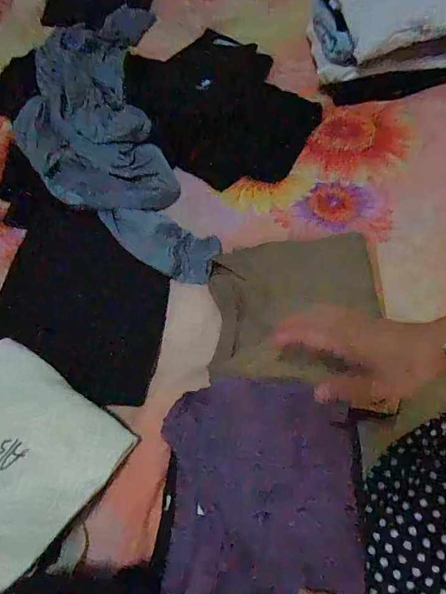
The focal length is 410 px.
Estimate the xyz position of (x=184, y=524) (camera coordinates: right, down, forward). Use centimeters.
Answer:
(-4.1, 24.5, 44.4)

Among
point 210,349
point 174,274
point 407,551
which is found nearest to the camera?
point 407,551

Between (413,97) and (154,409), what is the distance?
707 mm

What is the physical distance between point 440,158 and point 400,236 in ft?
0.613

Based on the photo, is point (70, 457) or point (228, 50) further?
point (228, 50)

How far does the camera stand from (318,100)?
792 mm

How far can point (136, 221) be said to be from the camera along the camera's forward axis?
0.642m

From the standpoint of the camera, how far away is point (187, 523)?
44.4cm

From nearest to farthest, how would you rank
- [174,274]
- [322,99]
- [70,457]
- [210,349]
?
1. [70,457]
2. [210,349]
3. [174,274]
4. [322,99]

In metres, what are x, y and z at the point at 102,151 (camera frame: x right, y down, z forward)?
(-0.208, -0.251, 0.697)

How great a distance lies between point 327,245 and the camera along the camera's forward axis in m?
0.603

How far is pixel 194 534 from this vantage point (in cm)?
43.7

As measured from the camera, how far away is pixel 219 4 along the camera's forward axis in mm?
937

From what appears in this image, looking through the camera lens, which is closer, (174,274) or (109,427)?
(109,427)

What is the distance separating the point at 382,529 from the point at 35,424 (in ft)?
1.316

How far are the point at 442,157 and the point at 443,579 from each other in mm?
599

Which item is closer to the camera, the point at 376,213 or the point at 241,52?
the point at 376,213

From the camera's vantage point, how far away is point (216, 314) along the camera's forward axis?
0.564 metres

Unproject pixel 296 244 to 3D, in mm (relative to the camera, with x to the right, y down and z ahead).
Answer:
(108, -78, 599)

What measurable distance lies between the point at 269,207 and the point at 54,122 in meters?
0.405

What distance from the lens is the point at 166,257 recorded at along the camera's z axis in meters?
0.607

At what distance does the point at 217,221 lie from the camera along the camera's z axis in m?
0.634

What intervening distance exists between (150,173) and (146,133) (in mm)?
97
